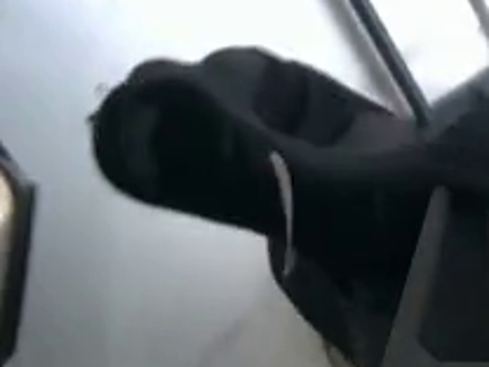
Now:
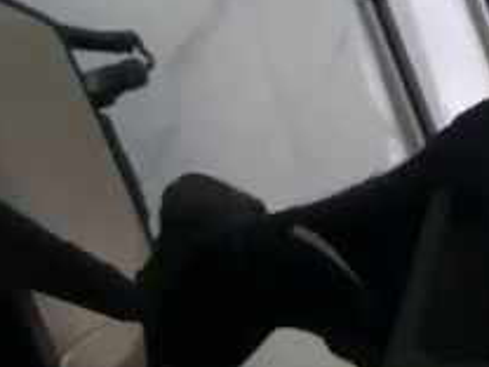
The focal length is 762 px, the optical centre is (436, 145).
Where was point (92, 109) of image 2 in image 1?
out of view
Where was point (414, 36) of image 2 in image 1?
out of view
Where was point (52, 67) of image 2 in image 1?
out of view
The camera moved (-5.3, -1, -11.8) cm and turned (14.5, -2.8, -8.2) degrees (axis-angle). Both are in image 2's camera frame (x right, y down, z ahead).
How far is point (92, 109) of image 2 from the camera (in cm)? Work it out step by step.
In image 1: out of view, so can't triangulate
Depth by eye ≈ 61.3 cm
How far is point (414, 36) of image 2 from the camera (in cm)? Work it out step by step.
In image 1: out of view, so can't triangulate
Depth by eye ≈ 97.6 cm
